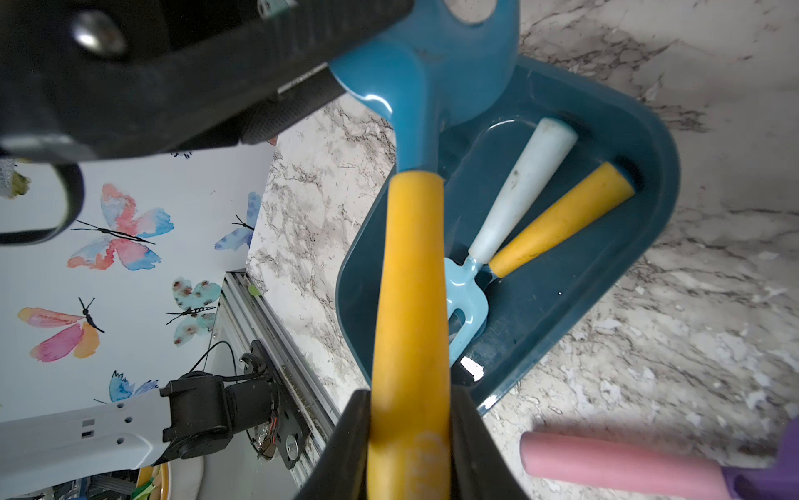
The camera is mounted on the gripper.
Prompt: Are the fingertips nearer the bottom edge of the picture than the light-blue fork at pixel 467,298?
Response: Yes.

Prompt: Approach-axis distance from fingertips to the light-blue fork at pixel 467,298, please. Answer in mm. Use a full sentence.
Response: Along the tool axis, the light-blue fork at pixel 467,298 sits beyond the tool tip by 127 mm.

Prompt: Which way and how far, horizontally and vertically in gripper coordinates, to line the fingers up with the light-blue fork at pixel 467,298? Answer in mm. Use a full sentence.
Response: The sideways and vertical offset from the gripper's axis to the light-blue fork at pixel 467,298 is 48 mm right and 49 mm down.

